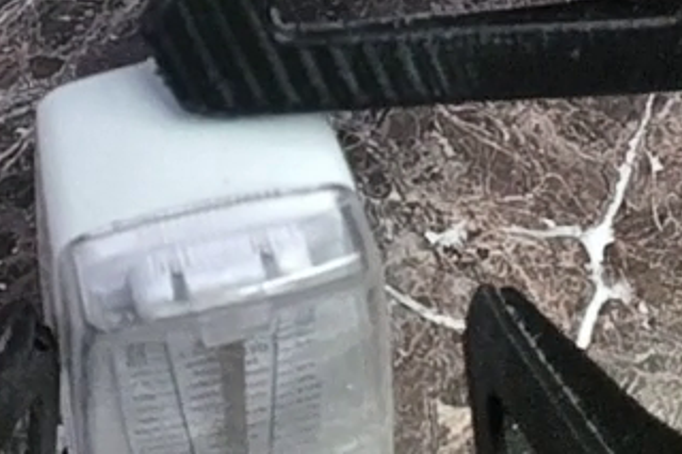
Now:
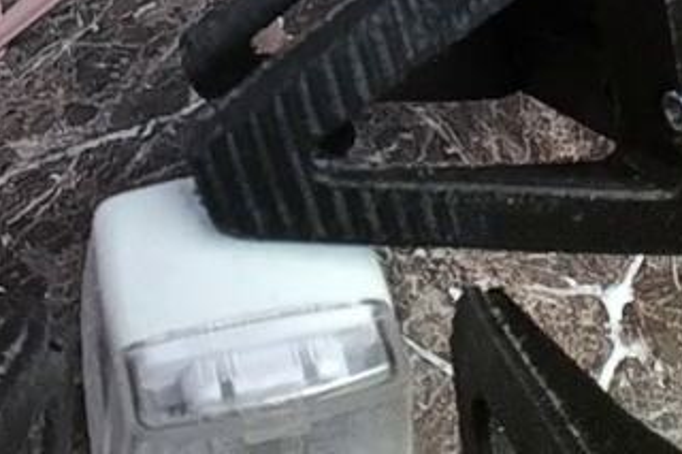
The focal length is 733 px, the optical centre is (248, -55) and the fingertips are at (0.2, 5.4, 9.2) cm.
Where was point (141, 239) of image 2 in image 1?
[91, 126]
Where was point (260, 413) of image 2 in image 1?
[217, 311]
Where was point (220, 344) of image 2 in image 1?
[172, 234]
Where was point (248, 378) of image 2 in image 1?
[203, 272]
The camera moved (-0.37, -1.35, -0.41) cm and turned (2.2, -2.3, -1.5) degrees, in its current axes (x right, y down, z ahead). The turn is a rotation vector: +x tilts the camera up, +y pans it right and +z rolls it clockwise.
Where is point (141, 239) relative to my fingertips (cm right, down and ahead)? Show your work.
Match in image 1: (91, 126)
Lens distortion: too large to triangulate
Depth ≈ 9.3 cm
Right of the camera ≈ -1.5 cm
Down from the camera ≈ 4.0 cm
From the fingertips = (right, down, depth) - fingertips = (-1.5, 4.0, 9.3) - (0.2, 5.4, 9.2) = (-1.7, -1.4, 0.1) cm
Would the fingertips close on that exact spot? maybe
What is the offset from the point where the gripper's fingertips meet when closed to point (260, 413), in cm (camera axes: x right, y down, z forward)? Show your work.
Match in image 1: (217, 311)
Lens distortion: too large to triangulate
Depth ≈ 8.0 cm
Right of the camera ≈ 0.1 cm
Down from the camera ≈ 5.9 cm
From the fingertips = (right, down, depth) - fingertips = (0.1, 5.9, 8.0) - (0.2, 5.4, 9.2) = (-0.1, 0.5, -1.2) cm
Would the fingertips close on that exact spot? yes
